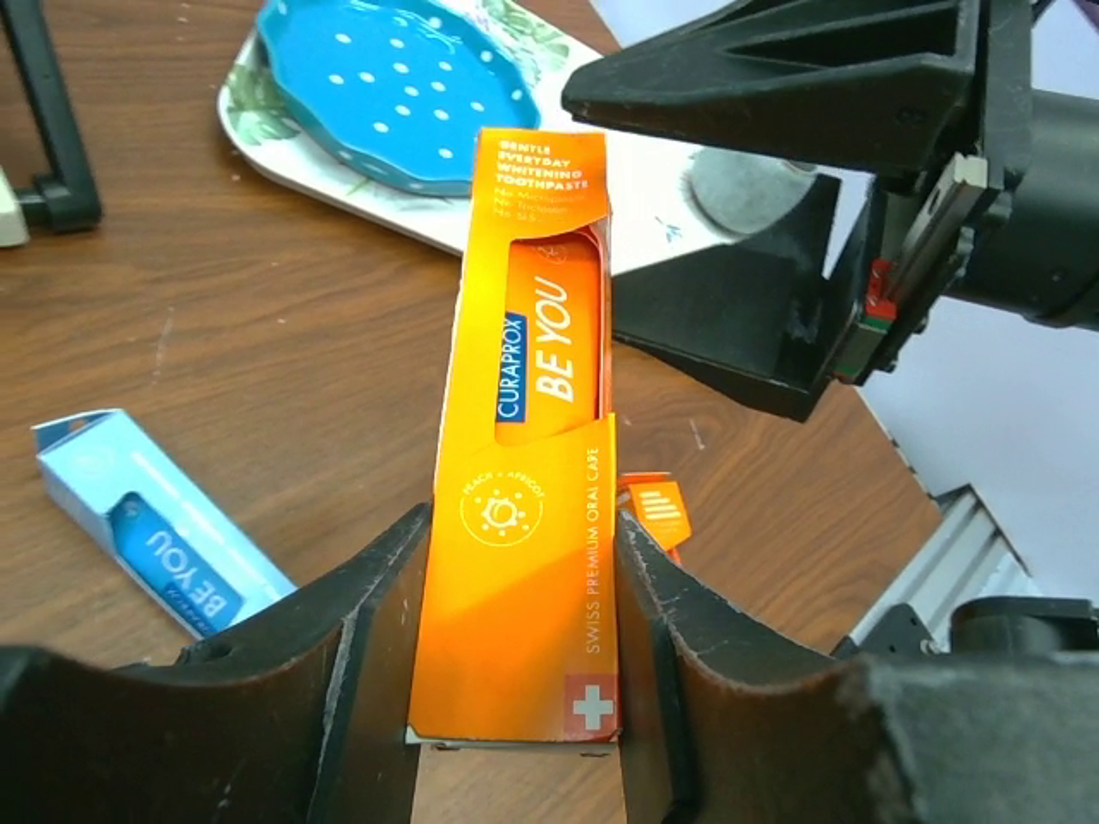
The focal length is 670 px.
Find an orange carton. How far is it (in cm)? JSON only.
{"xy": [517, 651], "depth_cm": 11.9}
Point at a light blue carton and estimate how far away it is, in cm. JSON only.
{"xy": [112, 479], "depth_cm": 25.2}
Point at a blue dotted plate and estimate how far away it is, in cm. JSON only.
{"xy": [395, 84], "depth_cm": 46.1}
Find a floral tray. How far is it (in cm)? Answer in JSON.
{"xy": [658, 224], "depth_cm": 56.5}
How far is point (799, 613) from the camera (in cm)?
45.7
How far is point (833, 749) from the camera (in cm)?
4.1
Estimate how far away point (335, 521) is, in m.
0.326
